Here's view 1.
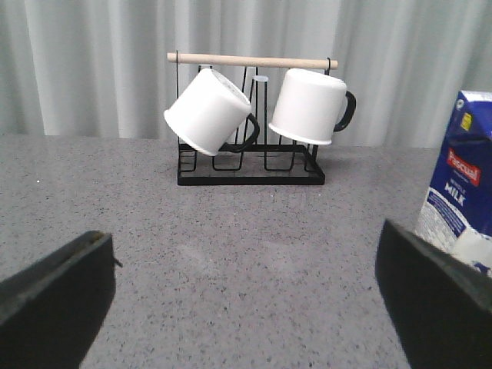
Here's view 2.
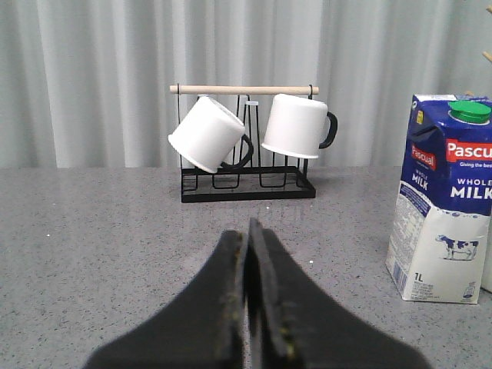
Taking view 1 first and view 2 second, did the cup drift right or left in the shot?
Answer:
Left.
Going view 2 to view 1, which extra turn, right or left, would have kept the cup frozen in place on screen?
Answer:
Right.
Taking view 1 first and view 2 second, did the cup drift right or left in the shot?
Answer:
Left.
